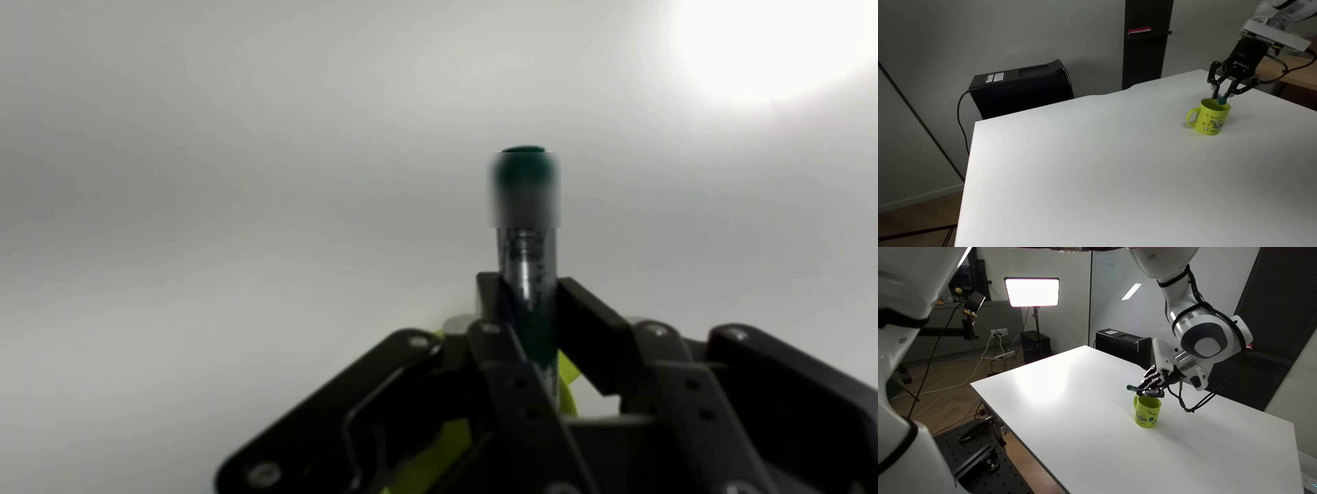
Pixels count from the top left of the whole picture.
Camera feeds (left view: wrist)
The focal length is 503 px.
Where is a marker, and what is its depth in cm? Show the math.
Location: (526, 254)
Opposite edges: (500, 273), (556, 273)
Size in the image = 556 - 500 = 56 px
Actual size ≈ 1.7 cm
Depth = focal length × actual size / size in the image = 503 × 1.7 / 56 = 15.3 cm
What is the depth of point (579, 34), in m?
0.39
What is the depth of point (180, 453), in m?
0.24
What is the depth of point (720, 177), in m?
0.40
